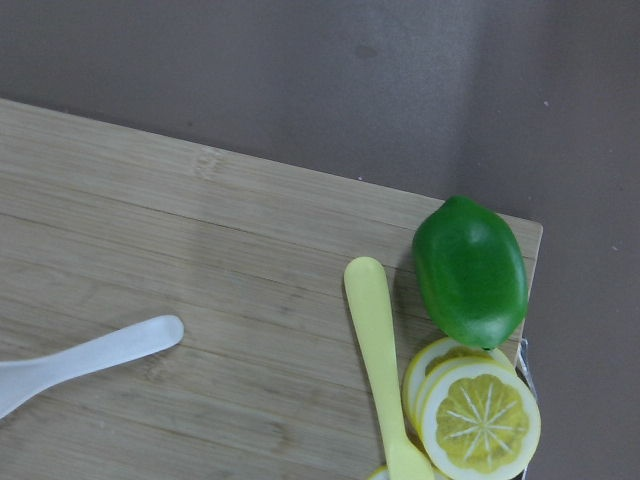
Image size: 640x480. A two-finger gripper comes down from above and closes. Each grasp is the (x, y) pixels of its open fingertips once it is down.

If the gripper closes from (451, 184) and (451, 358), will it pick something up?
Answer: Yes

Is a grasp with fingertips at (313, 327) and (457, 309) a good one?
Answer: No

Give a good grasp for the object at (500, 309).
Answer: [[393, 282], [526, 260]]

